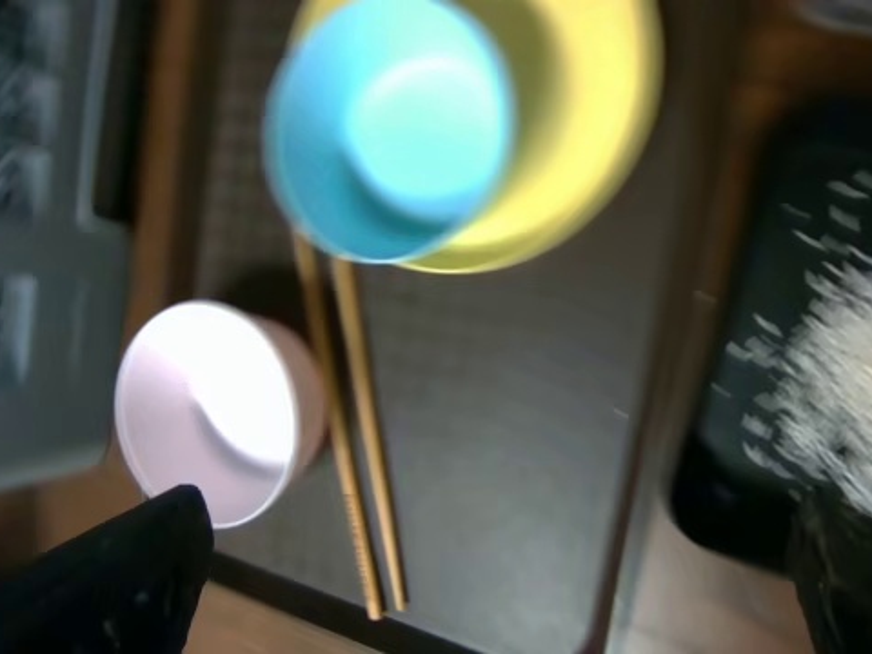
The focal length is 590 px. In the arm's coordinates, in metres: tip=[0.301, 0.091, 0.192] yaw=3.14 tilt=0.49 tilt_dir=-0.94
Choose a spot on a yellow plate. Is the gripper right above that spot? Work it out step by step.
Yellow plate: pixel (580, 44)
Going straight down, the gripper lands at: (620, 381)
Offset right in the image ≈ -0.019 m
Offset up in the image ≈ 0.161 m
Image right, in the arm's axes = (cos(yaw), sin(yaw)) = (cos(3.14), sin(3.14)) = (-1.000, 0.002)
Image up, in the arm's axes = (-sin(yaw), cos(yaw)) = (-0.002, -1.000)
Move = offset right × image right + offset up × image up = -0.019 × (-1.000, 0.002) + 0.161 × (-0.002, -1.000) = (0.019, -0.161) m
Goal = tip + move = (0.301, 0.091) + (0.019, -0.161) = (0.320, -0.070) m
Length of the move = √(0.019² + (-0.161)²) = 0.162 m
Lined up (within 0.02 m)? 0.162 ≥ 0.02, so no
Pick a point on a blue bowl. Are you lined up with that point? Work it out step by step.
Blue bowl: pixel (391, 100)
Going straight down, the gripper lands at: (620, 381)
Offset right in the image ≈ -0.118 m
Offset up in the image ≈ 0.144 m
Image right, in the arm's axes = (cos(yaw), sin(yaw)) = (cos(3.14), sin(3.14)) = (-1.000, 0.002)
Image up, in the arm's axes = (-sin(yaw), cos(yaw)) = (-0.002, -1.000)
Move = offset right × image right + offset up × image up = -0.118 × (-1.000, 0.002) + 0.144 × (-0.002, -1.000) = (0.118, -0.144) m
Goal = tip + move = (0.301, 0.091) + (0.118, -0.144) = (0.419, -0.053) m
Length of the move = √(0.118² + (-0.144)²) = 0.186 m
Lined up (within 0.02 m)? 0.186 ≥ 0.02, so no
